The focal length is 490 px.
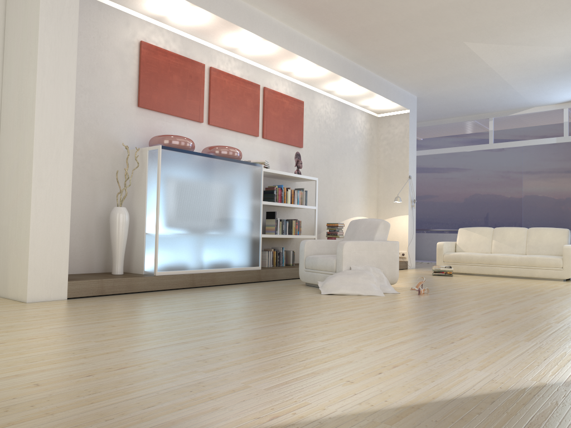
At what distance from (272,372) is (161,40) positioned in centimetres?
509

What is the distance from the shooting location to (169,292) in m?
5.17

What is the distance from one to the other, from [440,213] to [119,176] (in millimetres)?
12829

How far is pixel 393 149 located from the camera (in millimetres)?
10234

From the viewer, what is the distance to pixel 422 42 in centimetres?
746

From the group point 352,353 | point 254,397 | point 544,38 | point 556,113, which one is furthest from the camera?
point 556,113

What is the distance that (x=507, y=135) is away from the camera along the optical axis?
1697 cm

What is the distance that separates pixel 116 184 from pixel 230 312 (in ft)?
8.39

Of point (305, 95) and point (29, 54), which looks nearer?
point (29, 54)

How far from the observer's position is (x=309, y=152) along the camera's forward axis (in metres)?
8.55

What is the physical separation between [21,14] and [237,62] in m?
3.20

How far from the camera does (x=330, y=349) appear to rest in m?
2.71

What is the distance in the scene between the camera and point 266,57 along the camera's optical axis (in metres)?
7.27

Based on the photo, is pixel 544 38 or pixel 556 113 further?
pixel 556 113

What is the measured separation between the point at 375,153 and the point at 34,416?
9.37 metres

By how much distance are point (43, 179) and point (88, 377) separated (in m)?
2.74

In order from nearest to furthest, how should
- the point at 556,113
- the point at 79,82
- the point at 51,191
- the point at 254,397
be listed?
the point at 254,397
the point at 51,191
the point at 79,82
the point at 556,113

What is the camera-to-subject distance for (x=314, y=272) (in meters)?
6.00

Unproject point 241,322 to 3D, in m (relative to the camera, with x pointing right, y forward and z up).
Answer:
(-0.31, 3.48, -0.76)

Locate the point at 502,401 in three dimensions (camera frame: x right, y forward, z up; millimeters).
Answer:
(826, 1886, -716)

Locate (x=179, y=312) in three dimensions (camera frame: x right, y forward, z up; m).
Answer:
(-0.83, 3.86, -0.77)

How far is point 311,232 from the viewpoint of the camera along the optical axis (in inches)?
338

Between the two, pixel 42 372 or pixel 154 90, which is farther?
pixel 154 90
